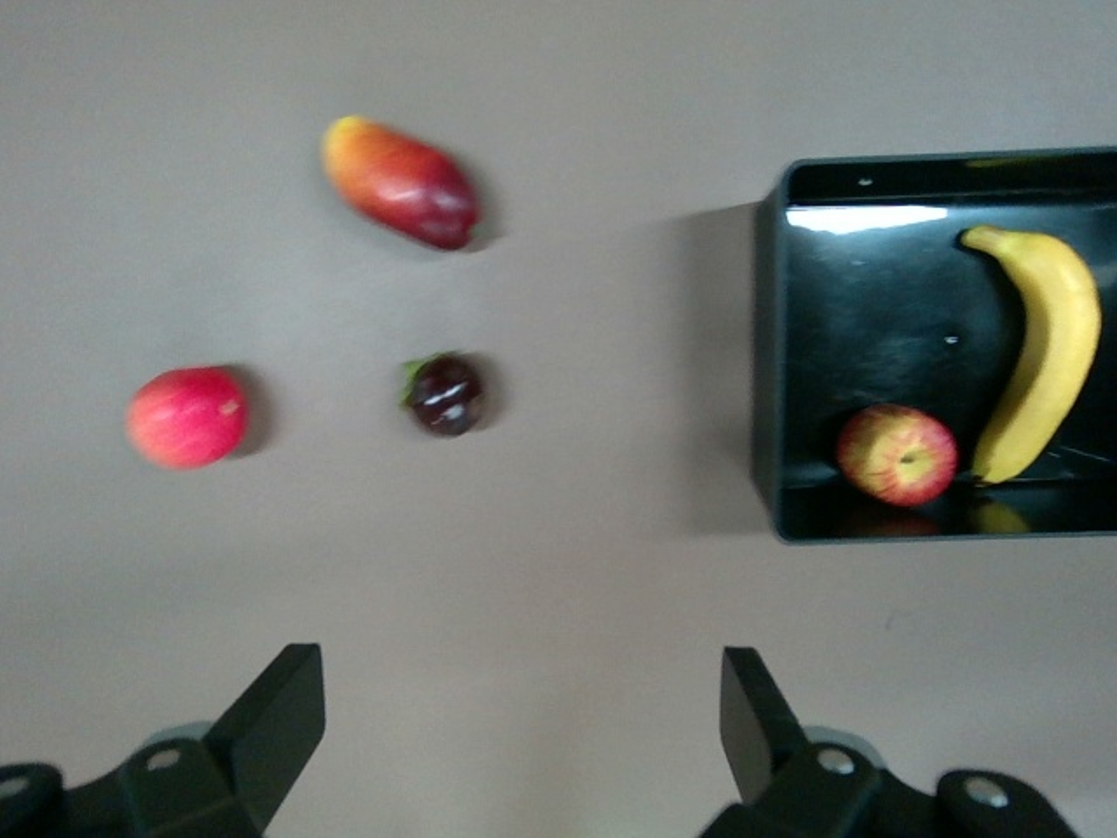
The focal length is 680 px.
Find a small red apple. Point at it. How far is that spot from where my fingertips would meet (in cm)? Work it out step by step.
Where the fingertips would meet: pixel (521, 682), depth ≈ 16.4 cm
Small red apple: pixel (897, 453), depth ≈ 46.5 cm
Ahead = object depth - fingertip depth = 46.5 - 16.4 = 30.1 cm
Right of the fingertips ≈ 24.1 cm
Down from the fingertips ≈ -4.4 cm
Distance = √(ahead² + right² + down²) = √(30.1² + 24.1² + (-4.4)²) = 38.8 cm
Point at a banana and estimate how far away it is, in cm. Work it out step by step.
Location: (1056, 287)
Edges: (1028, 233), (1040, 453)
Size in pixels = √((1040 - 1028)² + (453 - 233)²) = 220 px
Actual size ≈ 15.9 cm
Distance from the camera = focal length × actual size / size in pixels = 680 × 15.9 / 220 = 49.1 cm
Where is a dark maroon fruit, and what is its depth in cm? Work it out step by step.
Location: (444, 393)
Edges: (439, 433), (447, 353)
Size in pixels = √((447 - 439)² + (433 - 353)²) = 80 px
Actual size ≈ 5.9 cm
Distance from the camera = focal length × actual size / size in pixels = 680 × 5.9 / 80 = 50.2 cm
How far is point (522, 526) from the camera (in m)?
0.556
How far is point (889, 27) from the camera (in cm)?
47.8
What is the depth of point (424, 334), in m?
0.528
